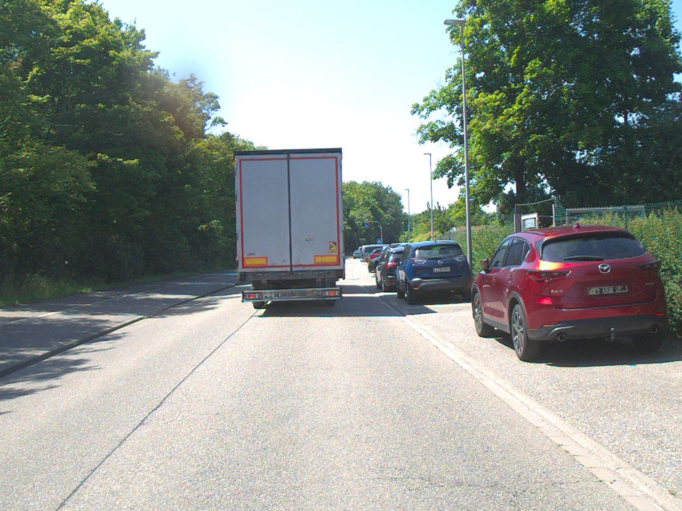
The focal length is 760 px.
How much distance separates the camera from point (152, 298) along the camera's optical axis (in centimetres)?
2615

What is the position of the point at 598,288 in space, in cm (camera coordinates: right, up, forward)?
(313, -39, 928)

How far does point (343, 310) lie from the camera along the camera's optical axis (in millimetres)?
18600

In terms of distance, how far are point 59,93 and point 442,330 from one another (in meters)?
25.3

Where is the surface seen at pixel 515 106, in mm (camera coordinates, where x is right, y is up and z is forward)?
(7128, 5815, 30955)

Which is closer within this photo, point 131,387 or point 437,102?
point 131,387

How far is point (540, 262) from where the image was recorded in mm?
9607

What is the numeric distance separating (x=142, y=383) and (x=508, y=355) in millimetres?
4867

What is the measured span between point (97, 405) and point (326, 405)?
2.46m

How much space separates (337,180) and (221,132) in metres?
54.2

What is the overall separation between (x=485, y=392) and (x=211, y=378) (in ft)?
10.7

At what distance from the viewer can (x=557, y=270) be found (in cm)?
939

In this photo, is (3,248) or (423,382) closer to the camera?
(423,382)

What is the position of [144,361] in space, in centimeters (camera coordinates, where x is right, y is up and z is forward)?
(-289, -149, 1109)

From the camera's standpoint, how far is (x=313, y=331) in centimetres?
1405

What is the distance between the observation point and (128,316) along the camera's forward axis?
19542 mm

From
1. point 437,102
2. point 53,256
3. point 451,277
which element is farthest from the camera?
point 437,102

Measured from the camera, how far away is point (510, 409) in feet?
23.6

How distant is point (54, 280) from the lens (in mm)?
28616

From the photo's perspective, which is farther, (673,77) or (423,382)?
(673,77)

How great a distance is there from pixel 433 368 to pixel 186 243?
1898 inches

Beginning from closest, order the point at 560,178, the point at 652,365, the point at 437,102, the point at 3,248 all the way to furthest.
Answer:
the point at 652,365, the point at 3,248, the point at 560,178, the point at 437,102

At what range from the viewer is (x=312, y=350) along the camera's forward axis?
11330 mm
